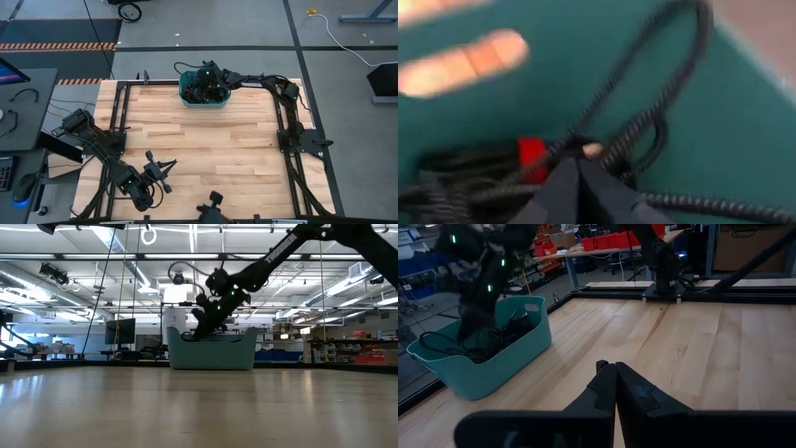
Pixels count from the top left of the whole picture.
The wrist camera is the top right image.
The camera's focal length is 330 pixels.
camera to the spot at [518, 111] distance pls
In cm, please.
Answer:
17.7 cm
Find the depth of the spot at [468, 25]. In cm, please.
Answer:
13.5 cm
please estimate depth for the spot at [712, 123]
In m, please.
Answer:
0.156 m
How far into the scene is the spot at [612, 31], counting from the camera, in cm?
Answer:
16.8 cm
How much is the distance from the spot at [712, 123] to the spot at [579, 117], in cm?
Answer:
7.6 cm
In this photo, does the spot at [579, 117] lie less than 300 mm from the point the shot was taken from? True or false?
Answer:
True
